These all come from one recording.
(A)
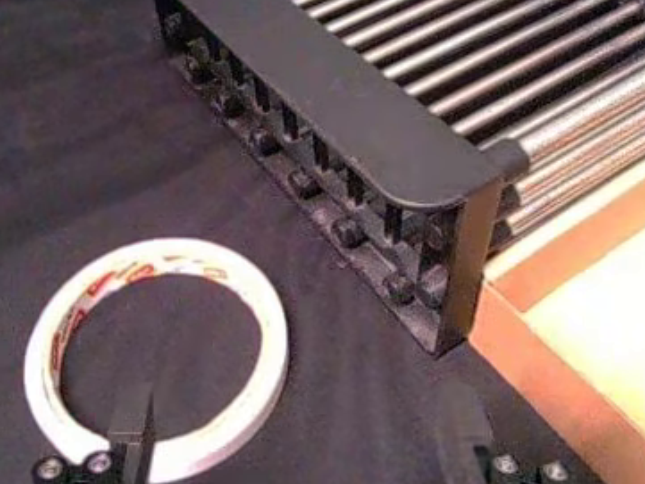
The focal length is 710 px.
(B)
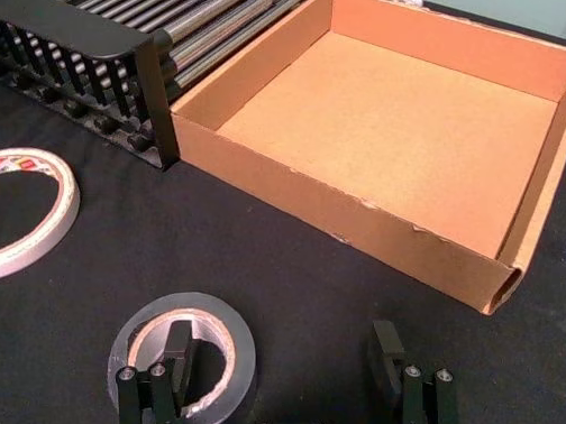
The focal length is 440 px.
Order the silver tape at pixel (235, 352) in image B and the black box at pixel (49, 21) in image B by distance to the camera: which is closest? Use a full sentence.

Of the silver tape at pixel (235, 352) in image B and the black box at pixel (49, 21) in image B, the one in front from the camera's view is the silver tape.

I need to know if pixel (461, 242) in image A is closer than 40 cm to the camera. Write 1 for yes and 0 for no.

1

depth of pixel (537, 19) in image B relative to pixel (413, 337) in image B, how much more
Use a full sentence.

The difference in camera distance, pixel (537, 19) in image B minus pixel (413, 337) in image B, is 18.6 cm.

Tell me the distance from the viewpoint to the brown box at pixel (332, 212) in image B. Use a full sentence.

The picture puts the brown box at pixel (332, 212) in image B at a depth of 23.0 cm.

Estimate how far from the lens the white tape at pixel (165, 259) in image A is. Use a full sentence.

Looking through the camera, the white tape at pixel (165, 259) in image A is about 26.9 cm away.

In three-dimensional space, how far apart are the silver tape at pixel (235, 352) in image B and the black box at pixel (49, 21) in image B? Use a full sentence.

The real-world distance between the silver tape at pixel (235, 352) in image B and the black box at pixel (49, 21) in image B is approximately 19.2 cm.

